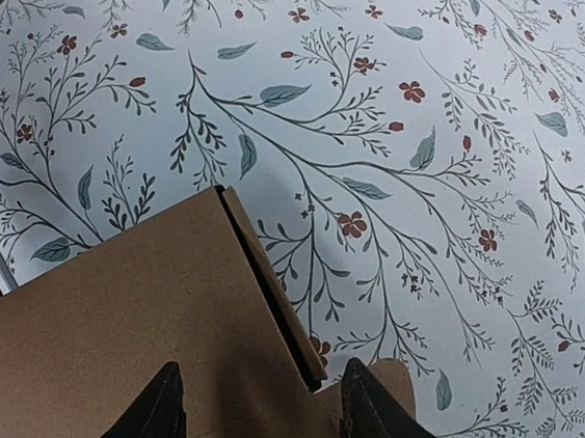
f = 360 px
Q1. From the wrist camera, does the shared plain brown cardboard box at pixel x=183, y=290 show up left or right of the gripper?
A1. left

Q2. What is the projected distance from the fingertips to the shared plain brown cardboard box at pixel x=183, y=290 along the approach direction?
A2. 1.5 inches

